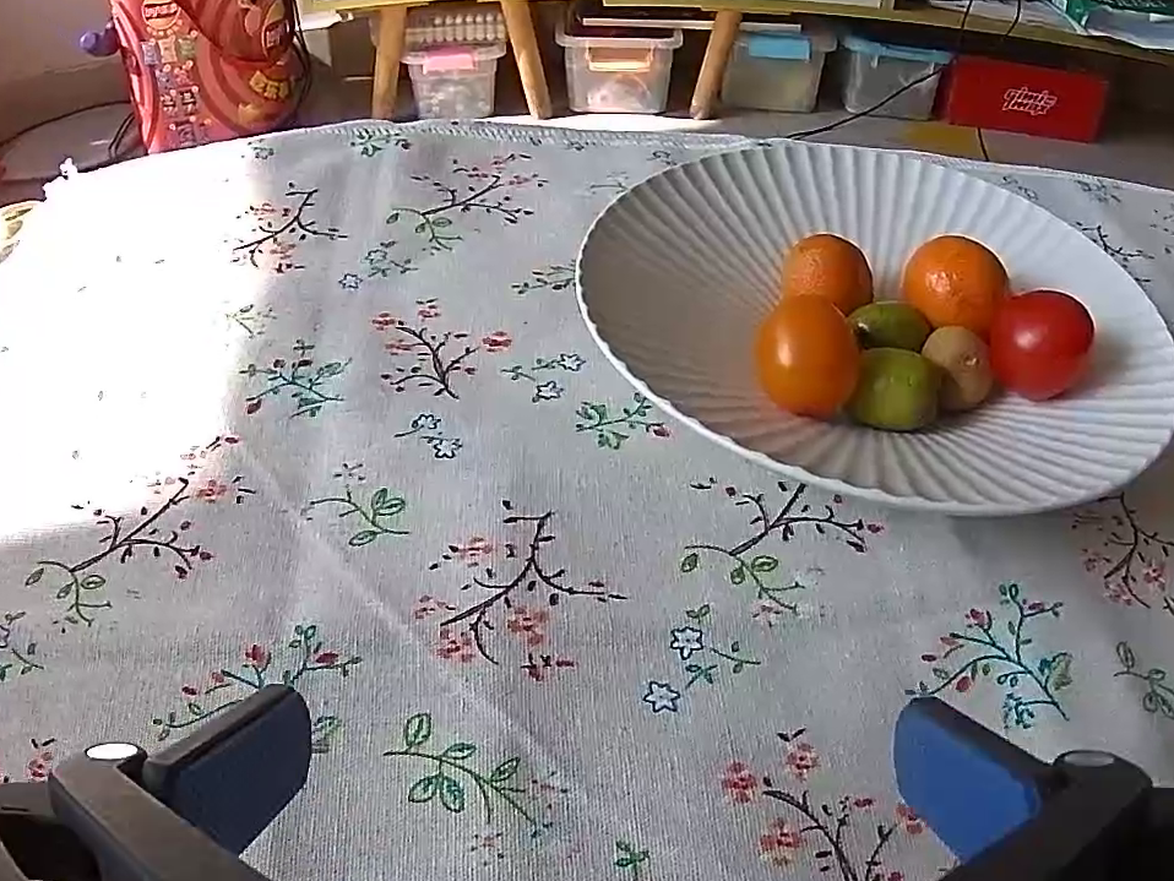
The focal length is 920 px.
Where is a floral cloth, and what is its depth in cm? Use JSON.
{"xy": [266, 411], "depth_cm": 30.0}
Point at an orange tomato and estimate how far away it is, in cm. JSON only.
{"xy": [804, 351], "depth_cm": 27.0}
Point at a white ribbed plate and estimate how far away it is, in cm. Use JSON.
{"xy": [681, 261], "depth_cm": 32.8}
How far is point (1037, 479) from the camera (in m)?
0.240
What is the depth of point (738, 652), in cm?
24.3
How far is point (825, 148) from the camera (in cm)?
36.6
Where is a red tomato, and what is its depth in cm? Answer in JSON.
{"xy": [1043, 333], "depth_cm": 27.1}
